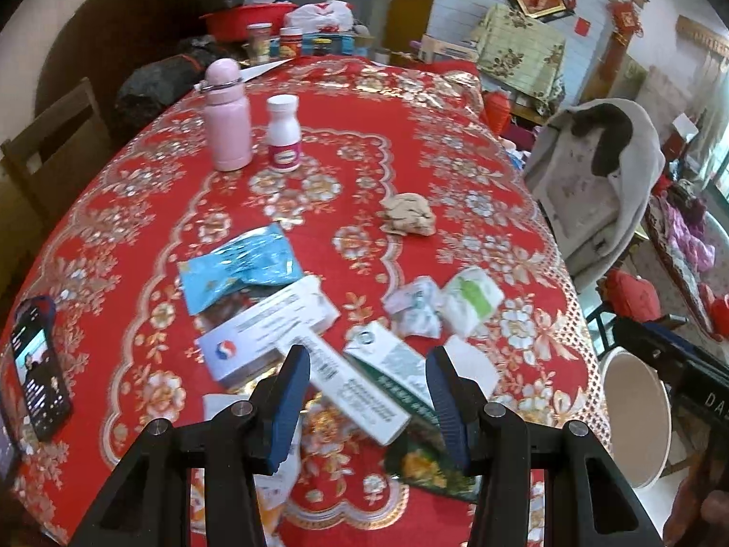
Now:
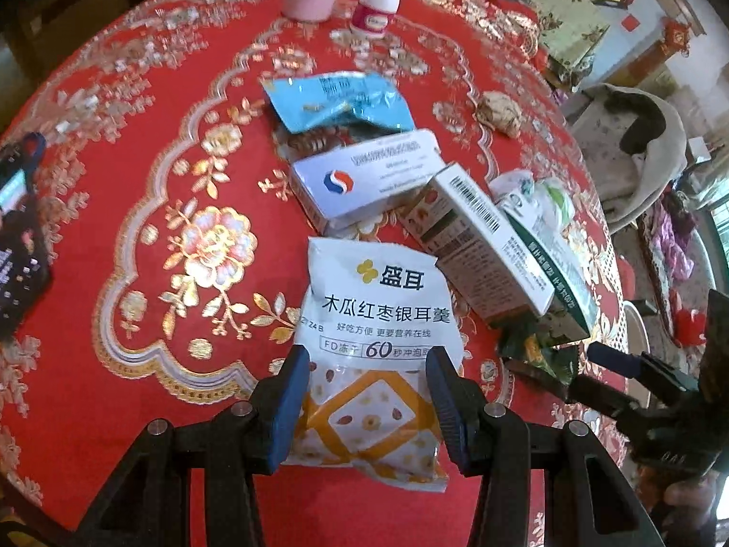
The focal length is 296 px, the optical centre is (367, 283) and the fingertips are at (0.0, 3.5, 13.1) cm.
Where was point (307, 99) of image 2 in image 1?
[210, 276]
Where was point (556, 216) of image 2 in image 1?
[466, 314]
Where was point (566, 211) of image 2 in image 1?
[485, 301]
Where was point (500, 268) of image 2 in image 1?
[338, 409]
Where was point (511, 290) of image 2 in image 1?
[354, 425]
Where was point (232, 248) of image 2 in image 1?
[171, 399]
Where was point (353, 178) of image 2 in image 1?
[236, 345]
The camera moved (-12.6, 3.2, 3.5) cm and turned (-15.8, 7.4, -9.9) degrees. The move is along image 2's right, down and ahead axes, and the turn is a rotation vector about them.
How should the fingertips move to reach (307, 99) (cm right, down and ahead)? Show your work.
Match in image 1: (210, 276)
Lens distortion: too large to triangulate
Estimated depth ≈ 17.2 cm
Right of the camera ≈ -4.1 cm
Down from the camera ≈ -12.7 cm
From the fingertips = (right, down, depth) − fingertips = (-4.1, -12.7, 17.2) − (0.0, 3.5, 13.1) = (-4.1, -16.2, 4.1) cm
Would closing now pinch that exact spot? no
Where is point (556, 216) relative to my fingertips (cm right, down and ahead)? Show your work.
Match in image 1: (466, 314)
Lens distortion: too large to triangulate
Estimated depth ≈ 23.8 cm
Right of the camera ≈ 18.3 cm
Down from the camera ≈ -6.5 cm
From the fingertips = (right, down, depth) − fingertips = (18.3, -6.5, 23.8) − (0.0, 3.5, 13.1) = (18.3, -10.0, 10.7) cm
Would closing now pinch that exact spot? no
